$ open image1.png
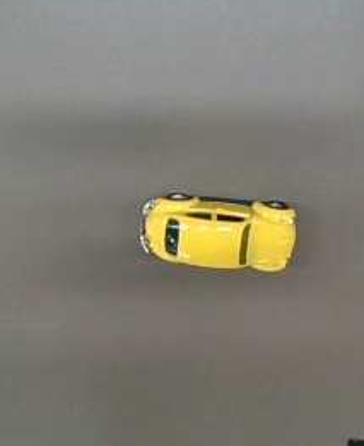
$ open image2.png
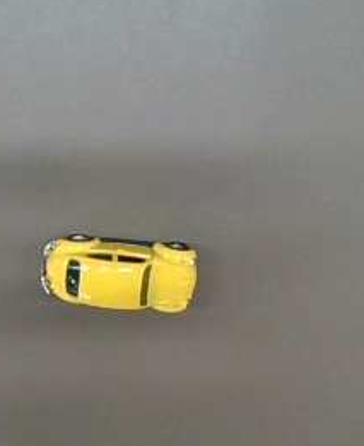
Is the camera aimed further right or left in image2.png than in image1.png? right
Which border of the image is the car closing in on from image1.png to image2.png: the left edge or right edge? left edge
